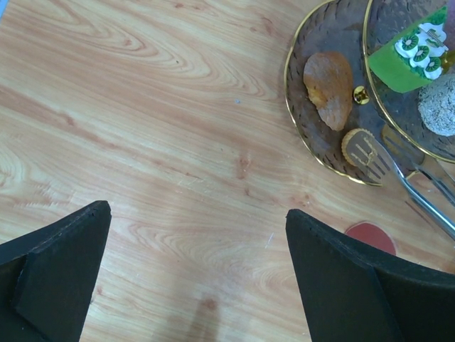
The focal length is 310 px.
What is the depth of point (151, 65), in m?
0.366
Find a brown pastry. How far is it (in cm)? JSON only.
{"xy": [328, 71], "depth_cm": 37.2}
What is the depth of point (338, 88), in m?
0.375
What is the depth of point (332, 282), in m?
0.096
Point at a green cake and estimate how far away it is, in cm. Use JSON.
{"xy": [405, 65], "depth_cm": 25.3}
